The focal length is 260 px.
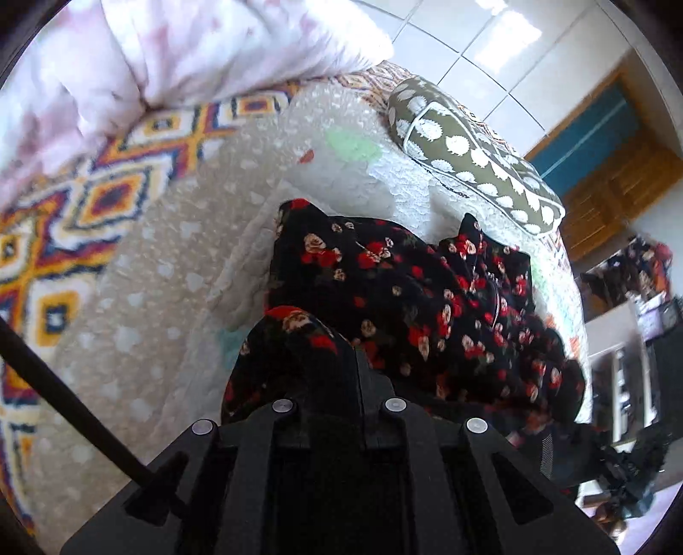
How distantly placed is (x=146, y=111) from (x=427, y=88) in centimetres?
43.5

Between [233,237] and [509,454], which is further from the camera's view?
[233,237]

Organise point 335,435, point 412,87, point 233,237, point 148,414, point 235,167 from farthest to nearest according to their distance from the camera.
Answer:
point 412,87 → point 235,167 → point 233,237 → point 148,414 → point 335,435

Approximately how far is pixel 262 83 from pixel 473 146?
0.335 m

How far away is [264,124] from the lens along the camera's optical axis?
277 millimetres

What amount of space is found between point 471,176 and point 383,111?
0.244 meters

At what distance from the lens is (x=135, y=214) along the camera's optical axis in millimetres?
169

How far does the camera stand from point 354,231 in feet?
0.683

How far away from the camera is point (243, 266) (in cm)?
19.1

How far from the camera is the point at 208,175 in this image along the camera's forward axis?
21.1cm

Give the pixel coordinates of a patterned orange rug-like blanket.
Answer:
(64, 222)

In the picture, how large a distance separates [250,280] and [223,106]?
0.915 feet

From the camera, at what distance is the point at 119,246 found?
150 mm

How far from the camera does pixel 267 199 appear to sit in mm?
228

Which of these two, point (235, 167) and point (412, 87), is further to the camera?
point (412, 87)

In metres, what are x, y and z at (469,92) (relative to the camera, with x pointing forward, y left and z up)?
(1.317, -0.921, 1.369)

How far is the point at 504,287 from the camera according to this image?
289 millimetres

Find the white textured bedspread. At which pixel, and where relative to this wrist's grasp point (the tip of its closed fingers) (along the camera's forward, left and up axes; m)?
(179, 265), offset (0.037, 0.118, 0.050)

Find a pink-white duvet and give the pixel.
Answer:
(128,64)

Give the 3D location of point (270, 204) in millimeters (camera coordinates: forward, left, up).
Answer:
(227, 63, 75)
